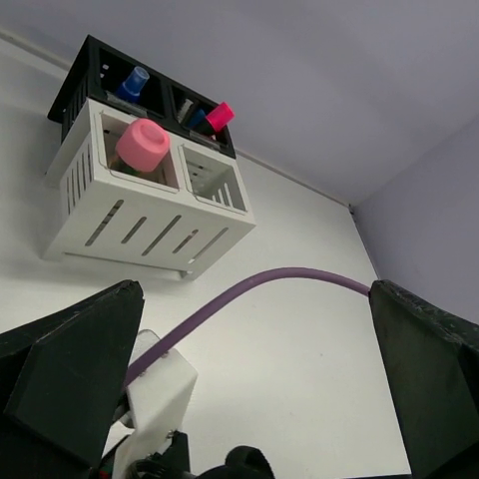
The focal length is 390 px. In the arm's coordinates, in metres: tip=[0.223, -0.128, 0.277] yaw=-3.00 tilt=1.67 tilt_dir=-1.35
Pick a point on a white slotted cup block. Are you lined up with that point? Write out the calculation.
White slotted cup block: at (178, 225)
Spot straight below the gripper: (136, 381)
Error right in the picture ≈ 0.029 m
Error up in the picture ≈ 0.211 m
Picture right, in the arm's axes = (cos(yaw), sin(yaw)) = (cos(-3.00), sin(-3.00)) = (-0.990, -0.141)
Picture up, in the arm's axes = (-sin(yaw), cos(yaw)) = (0.141, -0.990)
Move = error right × picture right + error up × picture up = 0.029 × (-0.990, -0.141) + 0.211 × (0.141, -0.990) = (0.001, -0.213) m
New position = tip + move = (0.223, -0.128) + (0.001, -0.213) = (0.224, -0.341) m
Distance to move = √(0.001² + (-0.213)²) = 0.213 m
Lined up (within 0.02 m)? 0.213 ≥ 0.02, so no
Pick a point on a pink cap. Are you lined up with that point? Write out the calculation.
Pink cap: at (144, 144)
Spot straight below the gripper: (136, 381)
Error right in the picture ≈ -0.041 m, ignoring height (the point only appears right of the landing spot because of the viewpoint)
Error up in the picture ≈ 0.229 m
Picture right, in the arm's axes = (cos(yaw), sin(yaw)) = (cos(-3.00), sin(-3.00)) = (-0.990, -0.141)
Picture up, in the arm's axes = (-sin(yaw), cos(yaw)) = (0.141, -0.990)
Move = error right × picture right + error up × picture up = -0.041 × (-0.990, -0.141) + 0.229 × (0.141, -0.990) = (0.073, -0.221) m
New position = tip + move = (0.223, -0.128) + (0.073, -0.221) = (0.296, -0.349) m
Distance to move = √(0.073² + (-0.221)²) = 0.233 m
Lined up (within 0.02 m)? 0.233 ≥ 0.02, so no
